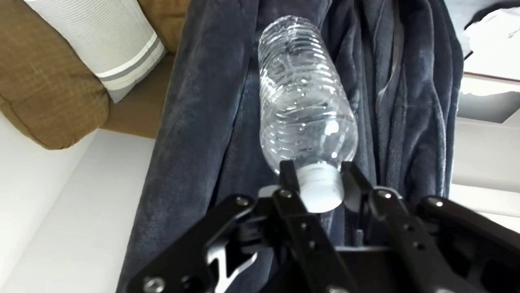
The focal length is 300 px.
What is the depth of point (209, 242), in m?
0.096
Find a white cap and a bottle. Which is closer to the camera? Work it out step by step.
White cap: pixel (320, 182), depth ≈ 15.5 cm
Bottle: pixel (307, 121), depth ≈ 17.5 cm
Comparison: 15.5 < 17.5
Closer to the camera: white cap
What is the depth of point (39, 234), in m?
1.463
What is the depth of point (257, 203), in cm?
12.6
